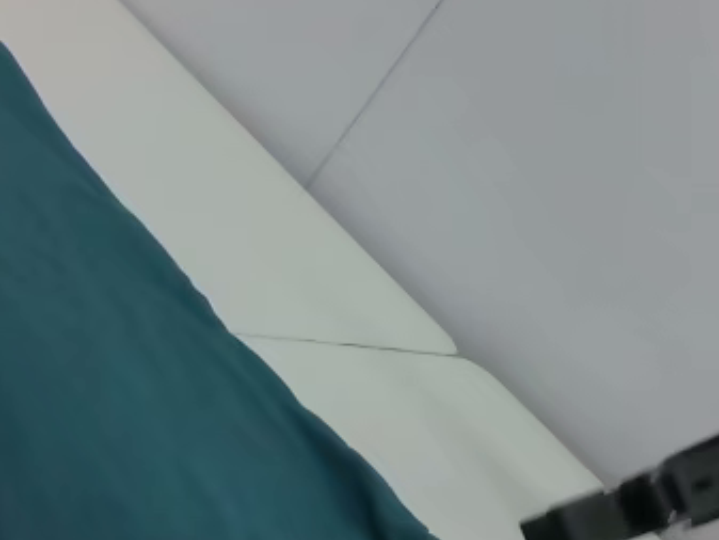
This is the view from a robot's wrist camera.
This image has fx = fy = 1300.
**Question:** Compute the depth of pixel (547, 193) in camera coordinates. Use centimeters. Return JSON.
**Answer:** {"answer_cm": 94.5}

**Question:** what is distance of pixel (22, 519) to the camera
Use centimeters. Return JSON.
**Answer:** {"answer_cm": 42.4}

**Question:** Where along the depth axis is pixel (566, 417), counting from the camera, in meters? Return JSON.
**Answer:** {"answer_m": 0.928}

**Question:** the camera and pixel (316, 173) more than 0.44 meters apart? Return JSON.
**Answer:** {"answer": true}

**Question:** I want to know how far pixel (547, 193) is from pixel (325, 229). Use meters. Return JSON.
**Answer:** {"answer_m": 0.164}

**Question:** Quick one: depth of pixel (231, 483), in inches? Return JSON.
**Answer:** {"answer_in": 21.3}

